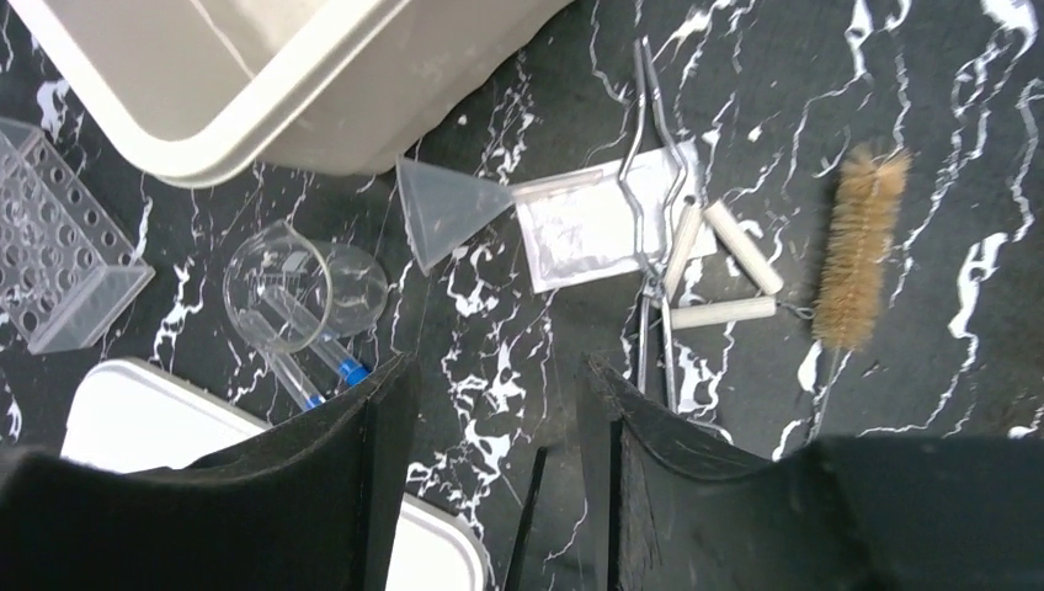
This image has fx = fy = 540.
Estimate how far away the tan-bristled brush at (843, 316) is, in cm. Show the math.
Actual span ≈ 13.1 cm
Edges: (821, 422), (877, 157)
Apparent span = √((877 − 821)² + (422 − 157)²) = 271 px
Distance = focal length × actual span ÷ apparent span = 540 × 13.1 ÷ 271 = 26.1 cm
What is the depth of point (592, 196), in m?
0.283
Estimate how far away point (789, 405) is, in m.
0.272
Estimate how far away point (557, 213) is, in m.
0.285
